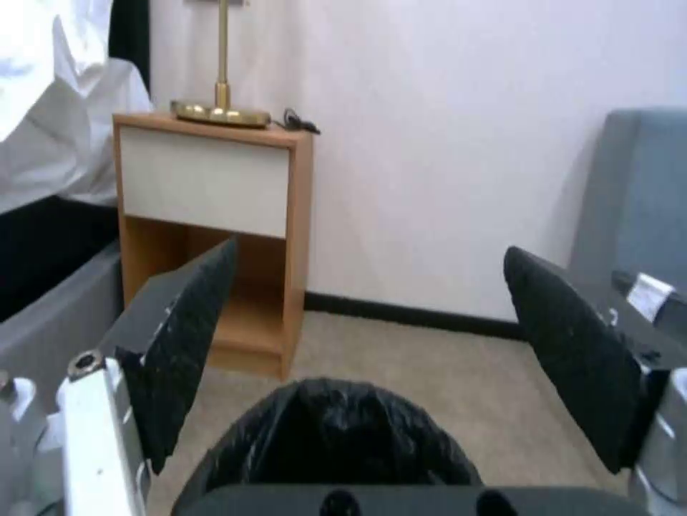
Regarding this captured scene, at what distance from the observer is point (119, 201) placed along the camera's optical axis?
77.4cm

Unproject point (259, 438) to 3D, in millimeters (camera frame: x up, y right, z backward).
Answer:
(-133, -85, -346)

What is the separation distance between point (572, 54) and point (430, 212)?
19.44 inches

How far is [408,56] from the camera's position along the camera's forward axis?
988 mm

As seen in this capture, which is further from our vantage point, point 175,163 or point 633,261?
point 633,261

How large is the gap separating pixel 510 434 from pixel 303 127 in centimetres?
78.0

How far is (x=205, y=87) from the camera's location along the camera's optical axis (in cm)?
102.8

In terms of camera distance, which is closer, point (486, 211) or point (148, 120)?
point (148, 120)

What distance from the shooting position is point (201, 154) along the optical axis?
2.437 feet

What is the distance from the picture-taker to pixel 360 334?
3.528 ft

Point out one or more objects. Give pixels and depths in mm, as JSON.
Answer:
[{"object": "black bag", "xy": [337, 437], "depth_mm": 383}]

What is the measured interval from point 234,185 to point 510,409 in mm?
775

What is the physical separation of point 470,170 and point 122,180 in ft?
2.996

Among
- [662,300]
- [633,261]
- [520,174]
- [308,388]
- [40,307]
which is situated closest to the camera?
[308,388]

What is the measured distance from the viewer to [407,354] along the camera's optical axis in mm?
1019

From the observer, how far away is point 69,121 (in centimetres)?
58.5

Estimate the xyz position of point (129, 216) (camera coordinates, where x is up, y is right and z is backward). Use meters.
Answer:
(0.072, -0.493, -0.791)

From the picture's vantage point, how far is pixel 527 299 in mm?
126
